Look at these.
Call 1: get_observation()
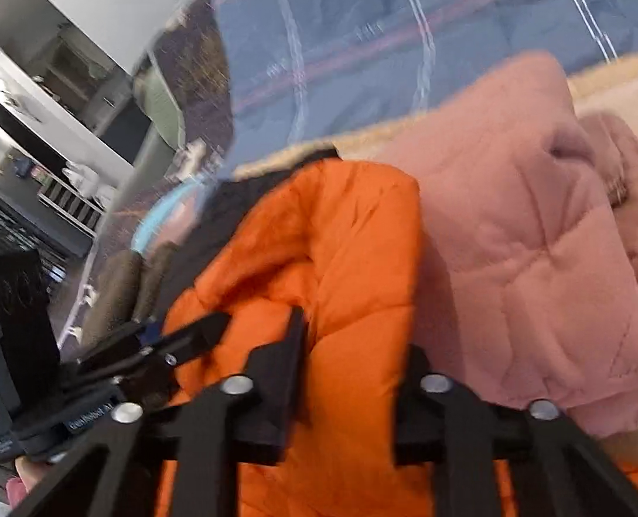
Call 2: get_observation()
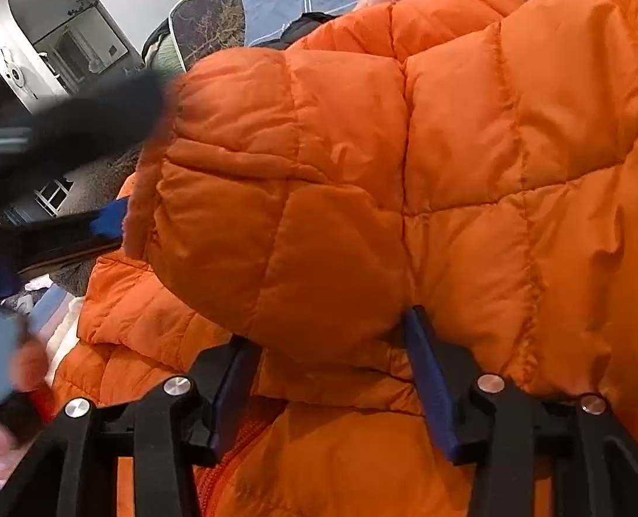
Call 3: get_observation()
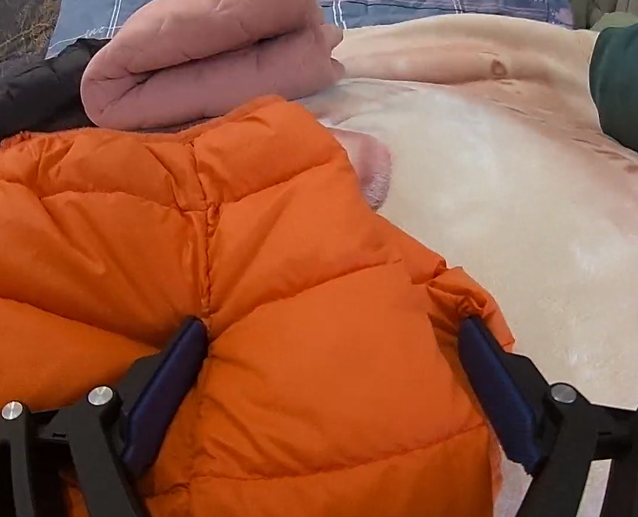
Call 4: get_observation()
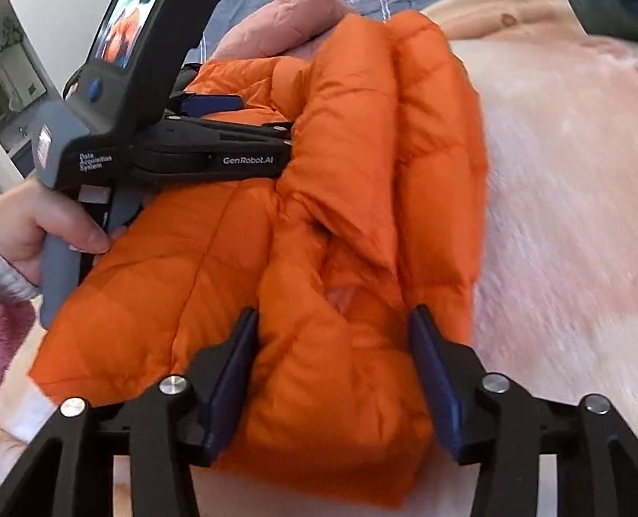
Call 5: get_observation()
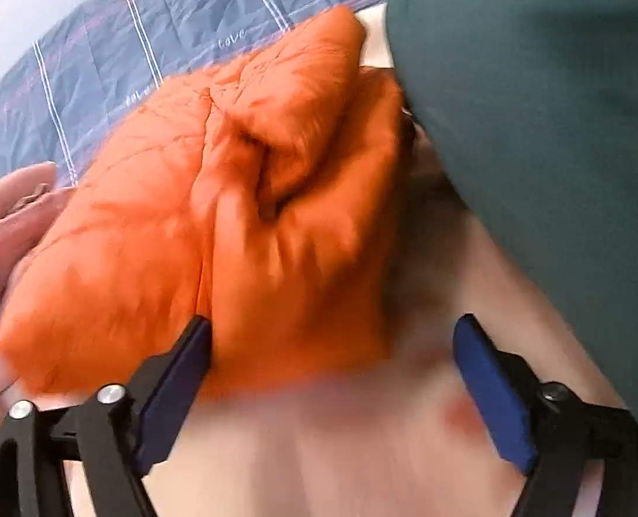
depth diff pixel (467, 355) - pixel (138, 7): -21.3 inches.
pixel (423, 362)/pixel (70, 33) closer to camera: Pixel (423, 362).
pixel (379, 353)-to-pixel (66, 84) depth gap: 21.4 inches.
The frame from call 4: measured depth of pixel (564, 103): 6.7 inches.
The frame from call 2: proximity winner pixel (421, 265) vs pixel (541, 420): Pixel (541, 420).
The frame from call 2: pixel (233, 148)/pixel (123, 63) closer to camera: Pixel (233, 148).
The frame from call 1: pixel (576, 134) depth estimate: 5.1 inches.
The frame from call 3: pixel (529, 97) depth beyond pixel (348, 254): 10.5 inches.
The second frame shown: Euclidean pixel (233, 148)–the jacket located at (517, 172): 3.2 inches.
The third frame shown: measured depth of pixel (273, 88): 9.7 inches.
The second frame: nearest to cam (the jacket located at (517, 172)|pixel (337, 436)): The jacket located at (517, 172).
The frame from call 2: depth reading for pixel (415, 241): 4.5 inches.
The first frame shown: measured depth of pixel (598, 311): 4.1 inches.
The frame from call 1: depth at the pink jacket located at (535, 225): 5.2 inches.
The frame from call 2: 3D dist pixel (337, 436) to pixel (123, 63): 153.5 inches.
